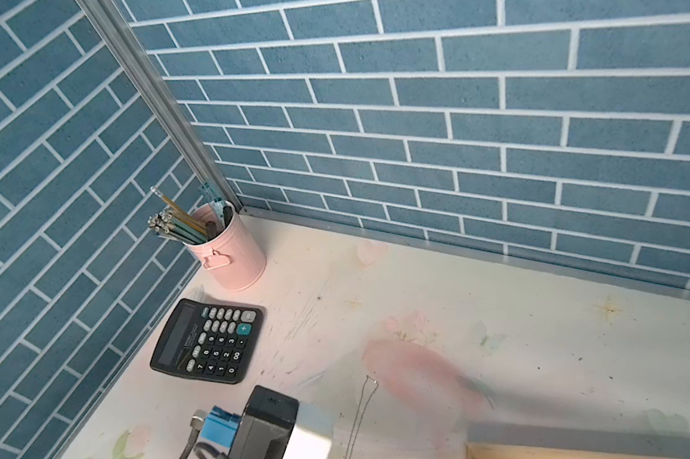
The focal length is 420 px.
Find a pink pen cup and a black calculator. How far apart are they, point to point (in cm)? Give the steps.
Pink pen cup: at (231, 257), depth ≈ 66.5 cm
Black calculator: at (210, 334), depth ≈ 65.1 cm
Gap in the image plane ≈ 11.7 cm
Depth gap = 66.5 − 65.1 = 1.4 cm
Straight-line distance = √(gap in the image plane² + depth gap²) = √(11.7² + 1.4²) = 11.8 cm
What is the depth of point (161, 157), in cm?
75.0
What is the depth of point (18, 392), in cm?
62.9
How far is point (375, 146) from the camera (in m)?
0.584
